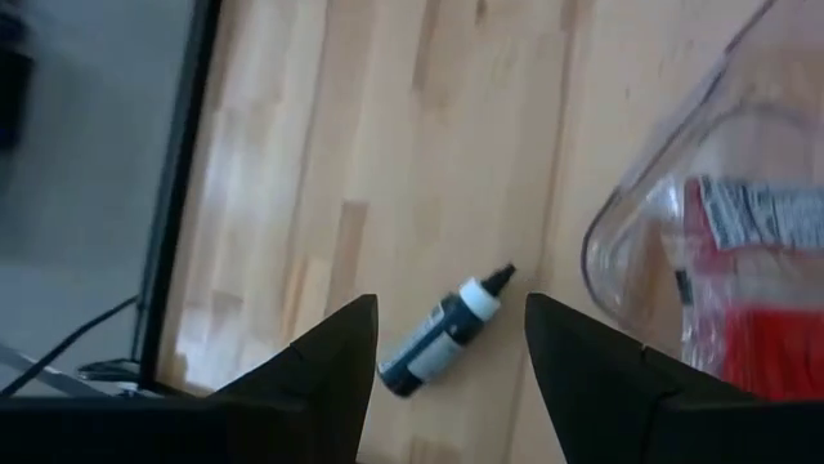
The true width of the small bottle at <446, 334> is 1.2 inches.
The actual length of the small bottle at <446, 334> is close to 4.7 inches.
